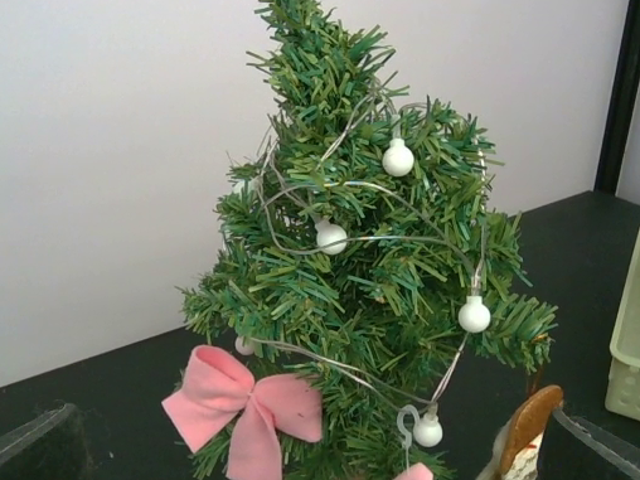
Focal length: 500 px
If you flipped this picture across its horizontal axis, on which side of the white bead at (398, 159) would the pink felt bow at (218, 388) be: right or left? Left
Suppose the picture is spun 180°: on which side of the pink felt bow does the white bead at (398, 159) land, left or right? Left
